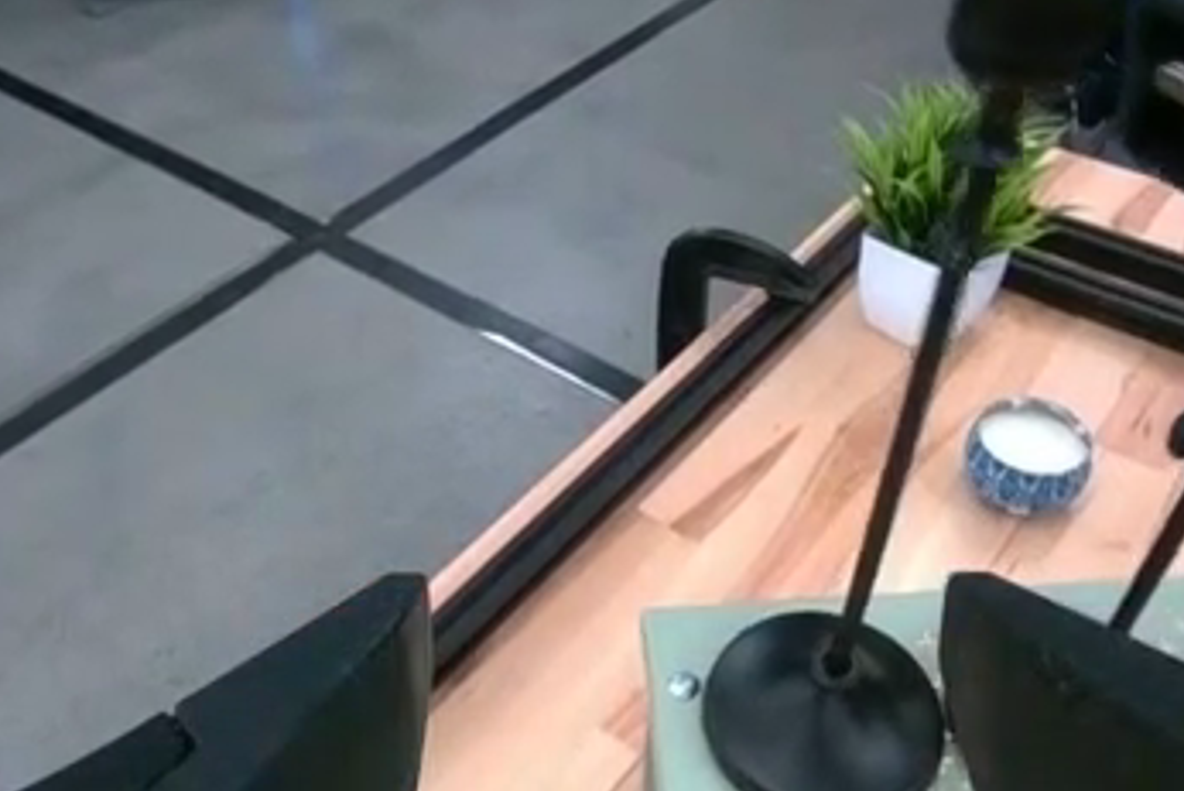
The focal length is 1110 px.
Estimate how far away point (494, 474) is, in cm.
186.9
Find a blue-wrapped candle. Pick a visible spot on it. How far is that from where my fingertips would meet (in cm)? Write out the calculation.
Where the fingertips would meet: at (694, 636), depth ≈ 11.0 cm
Blue-wrapped candle: at (1031, 443), depth ≈ 58.8 cm
Ahead = object depth - fingertip depth = 58.8 - 11.0 = 47.8 cm
Right of the fingertips ≈ 22.4 cm
Down from the fingertips ≈ -1.8 cm
Straight-line distance = sqrt(ahead^2 + right^2 + down^2) = sqrt(47.8^2 + 22.4^2 + (-1.8)^2) = 52.8 cm
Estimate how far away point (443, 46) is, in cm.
310.8
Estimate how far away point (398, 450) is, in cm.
191.9
